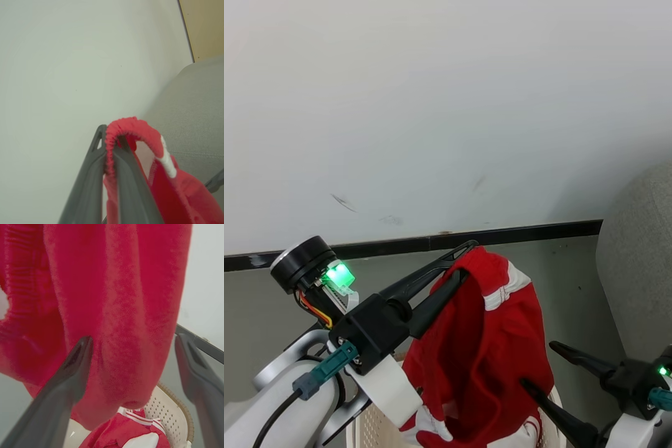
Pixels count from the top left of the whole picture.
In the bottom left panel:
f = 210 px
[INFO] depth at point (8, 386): 62.5 cm.
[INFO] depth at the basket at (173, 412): 40.3 cm.
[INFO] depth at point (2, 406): 57.4 cm.
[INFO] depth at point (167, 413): 41.8 cm.
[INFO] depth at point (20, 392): 60.8 cm.
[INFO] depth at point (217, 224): 47.8 cm.
